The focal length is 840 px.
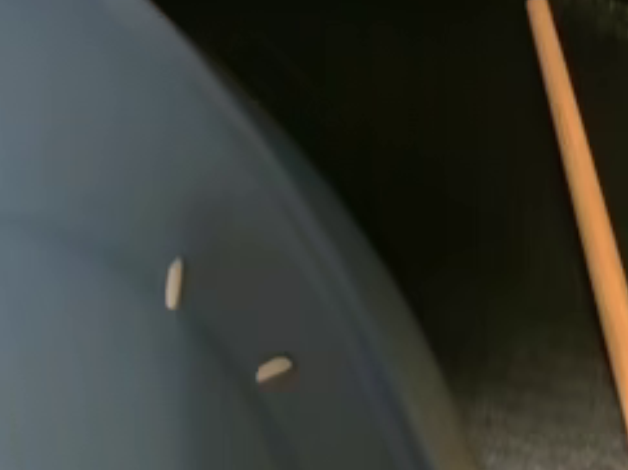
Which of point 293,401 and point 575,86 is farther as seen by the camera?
point 575,86

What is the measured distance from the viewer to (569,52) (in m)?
0.162

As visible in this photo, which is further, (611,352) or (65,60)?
(611,352)

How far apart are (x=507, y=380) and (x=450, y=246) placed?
2.8 centimetres

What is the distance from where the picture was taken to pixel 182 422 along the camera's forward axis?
127 millimetres

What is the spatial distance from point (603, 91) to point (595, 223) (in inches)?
1.04

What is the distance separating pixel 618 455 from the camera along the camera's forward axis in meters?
0.152

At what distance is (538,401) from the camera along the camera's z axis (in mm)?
156

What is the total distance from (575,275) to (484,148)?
0.030 m

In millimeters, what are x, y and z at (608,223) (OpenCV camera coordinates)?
(56, -3, 155)

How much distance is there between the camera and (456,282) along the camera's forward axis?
16.1cm

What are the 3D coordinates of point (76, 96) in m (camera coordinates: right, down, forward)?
(-0.029, -0.017, 0.118)

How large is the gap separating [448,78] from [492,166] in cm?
1.9

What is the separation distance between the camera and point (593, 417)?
0.153 m

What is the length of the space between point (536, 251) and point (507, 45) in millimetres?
41

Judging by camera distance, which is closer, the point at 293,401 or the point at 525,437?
the point at 293,401

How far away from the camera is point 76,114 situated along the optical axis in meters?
0.119

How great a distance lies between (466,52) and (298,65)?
1.28 inches

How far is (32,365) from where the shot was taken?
14.5 cm

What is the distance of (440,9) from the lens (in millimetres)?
167

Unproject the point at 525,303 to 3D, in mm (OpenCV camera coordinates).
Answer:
(41, 13, 158)
